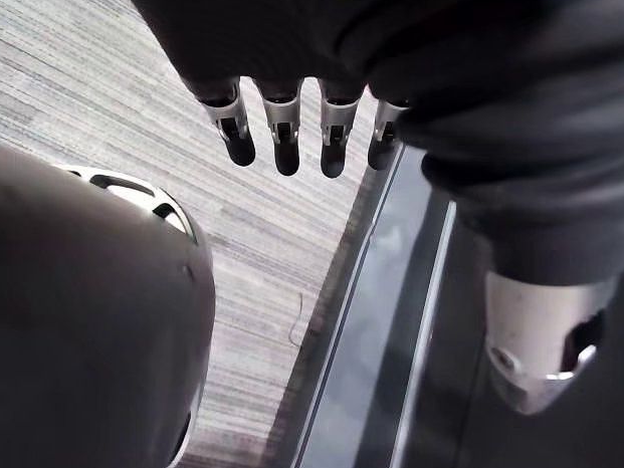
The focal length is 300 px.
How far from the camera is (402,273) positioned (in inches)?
22.58

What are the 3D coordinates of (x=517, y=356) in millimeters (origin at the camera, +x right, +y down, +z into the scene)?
(54, 32, 78)

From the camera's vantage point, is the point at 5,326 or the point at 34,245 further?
the point at 34,245

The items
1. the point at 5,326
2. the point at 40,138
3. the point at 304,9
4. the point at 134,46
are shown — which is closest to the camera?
the point at 304,9

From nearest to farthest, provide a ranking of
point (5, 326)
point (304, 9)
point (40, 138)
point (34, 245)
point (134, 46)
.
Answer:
point (304, 9), point (5, 326), point (34, 245), point (40, 138), point (134, 46)

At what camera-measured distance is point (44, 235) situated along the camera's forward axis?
13.1 centimetres

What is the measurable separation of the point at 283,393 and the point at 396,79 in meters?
0.637

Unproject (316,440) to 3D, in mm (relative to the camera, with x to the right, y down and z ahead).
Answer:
(7, 326, 472)

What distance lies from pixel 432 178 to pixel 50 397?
144 millimetres

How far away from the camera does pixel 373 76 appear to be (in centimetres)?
6.6

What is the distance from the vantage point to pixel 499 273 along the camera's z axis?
7.2cm

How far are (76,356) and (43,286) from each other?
0.030 metres

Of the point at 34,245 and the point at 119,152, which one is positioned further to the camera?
the point at 119,152

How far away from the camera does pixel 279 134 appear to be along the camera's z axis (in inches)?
5.93

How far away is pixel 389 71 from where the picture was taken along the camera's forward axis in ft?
0.203

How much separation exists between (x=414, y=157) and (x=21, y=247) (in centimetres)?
61.5

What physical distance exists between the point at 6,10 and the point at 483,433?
3.596 feet

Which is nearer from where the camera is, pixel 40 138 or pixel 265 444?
pixel 40 138

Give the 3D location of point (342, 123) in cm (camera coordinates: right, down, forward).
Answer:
(1.4, -5.0, 14.0)

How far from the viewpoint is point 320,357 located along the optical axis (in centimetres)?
53.5

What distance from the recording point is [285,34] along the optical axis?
7.0 centimetres

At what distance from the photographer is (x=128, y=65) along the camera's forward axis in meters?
0.556

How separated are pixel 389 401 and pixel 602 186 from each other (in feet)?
1.875
